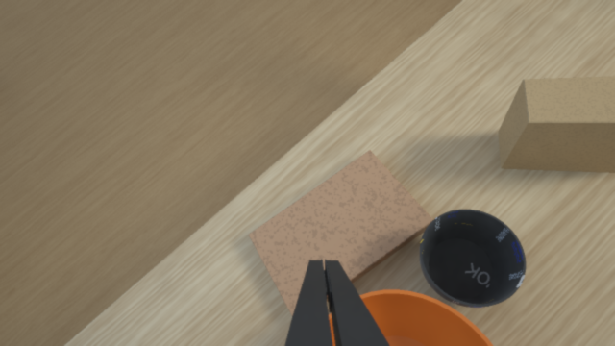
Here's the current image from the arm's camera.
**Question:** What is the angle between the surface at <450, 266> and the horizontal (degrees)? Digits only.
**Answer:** 0

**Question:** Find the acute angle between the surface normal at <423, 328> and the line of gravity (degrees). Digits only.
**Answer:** 47

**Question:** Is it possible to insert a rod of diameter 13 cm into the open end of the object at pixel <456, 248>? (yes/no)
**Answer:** no

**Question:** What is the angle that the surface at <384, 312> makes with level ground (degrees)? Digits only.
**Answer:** 54

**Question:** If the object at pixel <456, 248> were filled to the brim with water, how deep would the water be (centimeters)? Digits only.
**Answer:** 5

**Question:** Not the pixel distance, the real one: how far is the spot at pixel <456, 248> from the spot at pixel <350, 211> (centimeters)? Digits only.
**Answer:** 10

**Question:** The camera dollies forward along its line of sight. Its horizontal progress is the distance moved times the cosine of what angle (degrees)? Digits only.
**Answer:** 60

